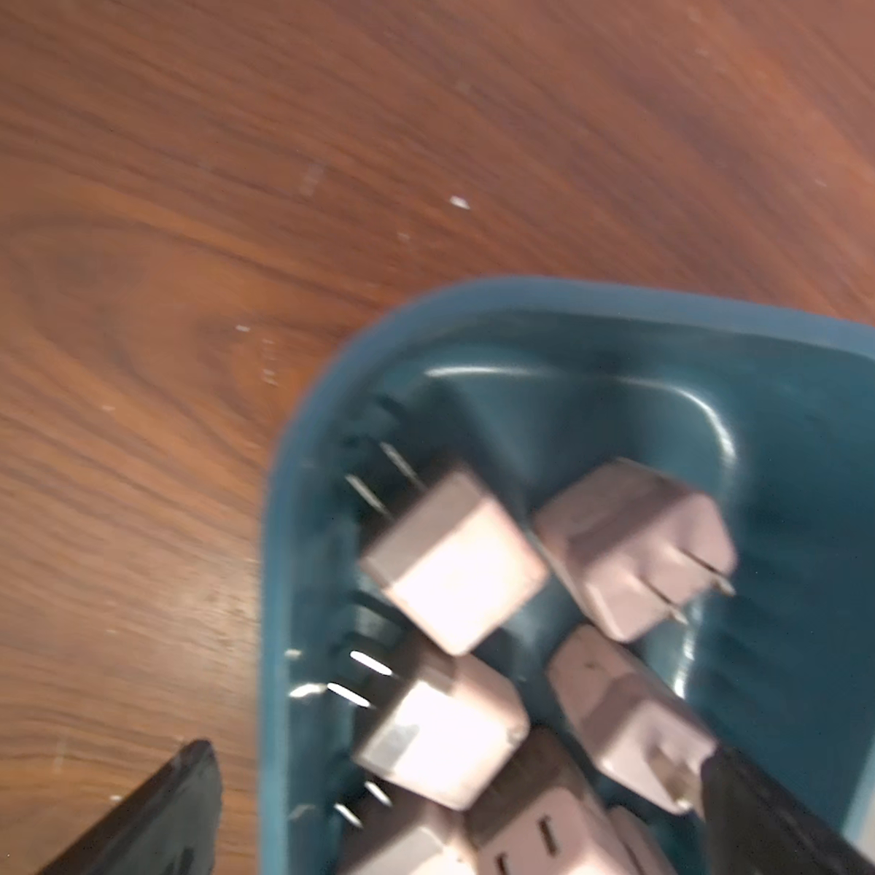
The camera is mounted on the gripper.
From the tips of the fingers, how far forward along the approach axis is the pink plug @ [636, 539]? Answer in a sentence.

In the pointing direction, the distance still to close between the jaws and the pink plug @ [636, 539] is 1.6 inches.

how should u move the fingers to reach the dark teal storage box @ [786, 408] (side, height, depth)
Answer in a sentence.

In gripper coordinates, the offset from the fingertips to the dark teal storage box @ [786, 408] is 3.9 inches to the right, 1.3 inches up and 2.8 inches forward.

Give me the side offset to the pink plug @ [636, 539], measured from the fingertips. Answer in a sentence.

In the left-right direction, the pink plug @ [636, 539] is displaced from the claw by 1.8 inches to the right.

